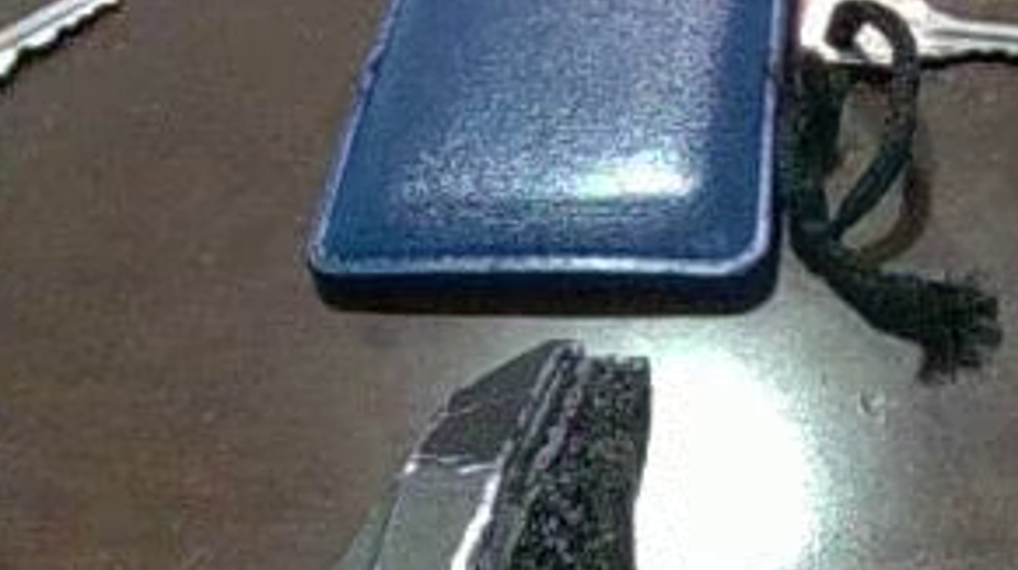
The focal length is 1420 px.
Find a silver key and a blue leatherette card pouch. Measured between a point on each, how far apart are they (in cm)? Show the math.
Silver key: at (949, 40), depth ≈ 23.6 cm
Blue leatherette card pouch: at (561, 127), depth ≈ 22.0 cm
Gap in the image plane ≈ 6.5 cm
Depth gap = 23.6 - 22.0 = 1.6 cm
Total distance = √(gap in the image plane² + depth gap²) = √(6.5² + 1.6²) = 6.7 cm
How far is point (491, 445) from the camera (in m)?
0.09
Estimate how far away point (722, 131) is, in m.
0.22
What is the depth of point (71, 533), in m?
0.19
